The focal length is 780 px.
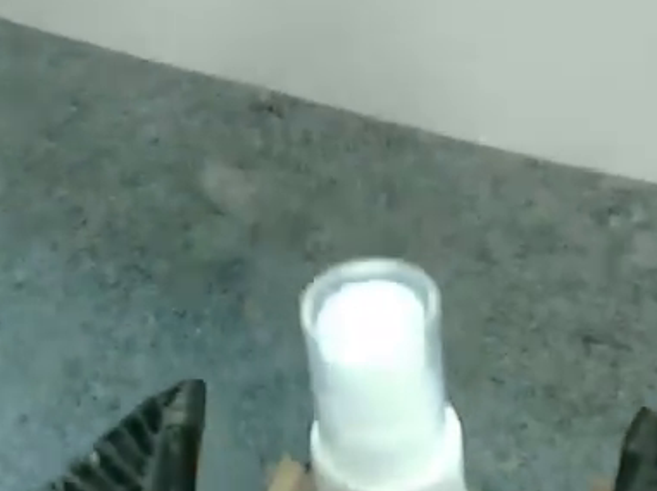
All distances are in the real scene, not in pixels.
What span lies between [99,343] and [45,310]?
25 millimetres

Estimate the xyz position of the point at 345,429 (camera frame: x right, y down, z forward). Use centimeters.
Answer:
(0.2, 2.5, 10.6)

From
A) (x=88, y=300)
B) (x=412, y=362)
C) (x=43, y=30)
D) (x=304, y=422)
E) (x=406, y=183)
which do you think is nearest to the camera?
(x=412, y=362)

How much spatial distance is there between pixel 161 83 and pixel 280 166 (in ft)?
0.229

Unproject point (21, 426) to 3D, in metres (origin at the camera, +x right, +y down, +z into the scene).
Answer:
(-0.098, 0.058, 0.243)

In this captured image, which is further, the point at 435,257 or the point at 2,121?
the point at 2,121

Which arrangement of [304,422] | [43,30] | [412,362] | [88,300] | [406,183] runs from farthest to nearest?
[43,30] → [406,183] → [88,300] → [304,422] → [412,362]

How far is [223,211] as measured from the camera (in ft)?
0.947

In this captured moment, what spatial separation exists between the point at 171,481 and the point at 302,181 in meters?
0.197

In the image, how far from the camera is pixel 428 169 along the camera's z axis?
0.297 meters

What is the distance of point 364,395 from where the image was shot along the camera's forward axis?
0.334 ft

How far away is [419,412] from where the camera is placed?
0.353 ft

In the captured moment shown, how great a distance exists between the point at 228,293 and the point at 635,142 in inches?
5.95

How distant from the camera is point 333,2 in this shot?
27.9cm

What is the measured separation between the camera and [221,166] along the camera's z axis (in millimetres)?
301

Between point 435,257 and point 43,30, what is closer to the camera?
point 435,257

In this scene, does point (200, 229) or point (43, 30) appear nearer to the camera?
point (200, 229)

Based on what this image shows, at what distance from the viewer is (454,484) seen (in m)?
0.116

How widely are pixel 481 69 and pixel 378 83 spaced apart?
0.135 ft

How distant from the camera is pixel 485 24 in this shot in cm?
26.4

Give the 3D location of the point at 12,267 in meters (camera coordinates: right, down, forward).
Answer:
(-0.115, 0.008, 0.277)

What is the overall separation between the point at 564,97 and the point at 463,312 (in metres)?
0.083

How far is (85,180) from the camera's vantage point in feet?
0.980
